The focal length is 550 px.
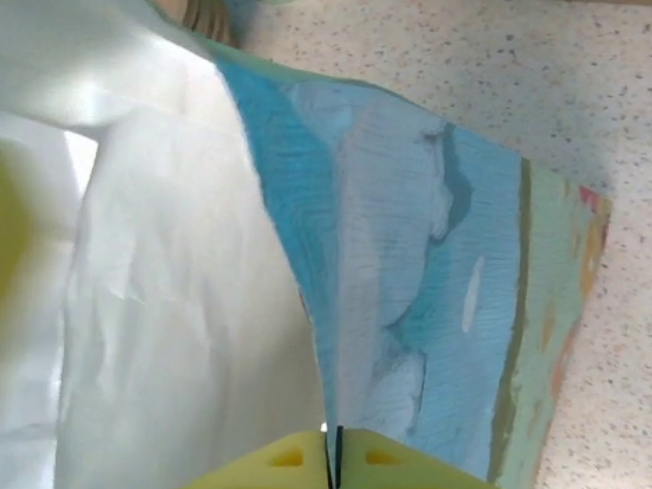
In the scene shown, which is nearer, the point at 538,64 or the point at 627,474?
the point at 627,474

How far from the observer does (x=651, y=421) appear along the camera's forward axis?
0.282 m

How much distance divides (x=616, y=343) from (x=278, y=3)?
32.2cm

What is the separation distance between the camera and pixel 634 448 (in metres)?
0.285

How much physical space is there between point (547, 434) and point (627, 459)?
0.141 ft

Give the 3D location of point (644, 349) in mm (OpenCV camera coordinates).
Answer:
(170, 56, 286)

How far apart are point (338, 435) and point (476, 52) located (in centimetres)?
30.7

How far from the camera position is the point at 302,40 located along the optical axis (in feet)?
1.296

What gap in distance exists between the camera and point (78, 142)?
0.602ft

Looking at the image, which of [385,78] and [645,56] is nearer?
[645,56]

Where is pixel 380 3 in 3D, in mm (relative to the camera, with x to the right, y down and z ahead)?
(37, -162, 368)

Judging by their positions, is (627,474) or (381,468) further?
(627,474)

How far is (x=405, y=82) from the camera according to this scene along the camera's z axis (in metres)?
0.357

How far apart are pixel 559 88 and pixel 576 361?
0.512 ft

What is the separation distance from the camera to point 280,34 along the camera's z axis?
40.4cm

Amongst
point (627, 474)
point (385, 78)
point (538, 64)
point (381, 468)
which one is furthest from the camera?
point (385, 78)

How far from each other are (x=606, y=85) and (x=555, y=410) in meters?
0.183

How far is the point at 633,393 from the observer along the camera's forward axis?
0.941 feet

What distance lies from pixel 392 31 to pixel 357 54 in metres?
0.028

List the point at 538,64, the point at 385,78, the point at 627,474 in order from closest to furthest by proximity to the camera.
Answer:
the point at 627,474
the point at 538,64
the point at 385,78

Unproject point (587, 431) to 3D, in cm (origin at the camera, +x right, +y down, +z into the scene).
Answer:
(14.4, 10.3, 29.6)

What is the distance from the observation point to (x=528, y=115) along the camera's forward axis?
32.0 centimetres

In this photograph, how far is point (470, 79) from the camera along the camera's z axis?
33.7 cm
